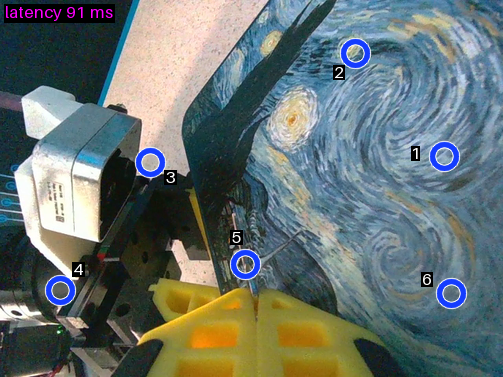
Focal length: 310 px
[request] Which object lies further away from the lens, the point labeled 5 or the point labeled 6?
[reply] point labeled 5
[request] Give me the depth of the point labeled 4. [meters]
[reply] 0.159
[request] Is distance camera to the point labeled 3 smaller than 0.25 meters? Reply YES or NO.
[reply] NO
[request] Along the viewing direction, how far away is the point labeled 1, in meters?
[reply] 0.072
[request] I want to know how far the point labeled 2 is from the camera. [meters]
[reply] 0.095
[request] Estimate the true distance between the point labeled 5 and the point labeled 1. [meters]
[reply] 0.071
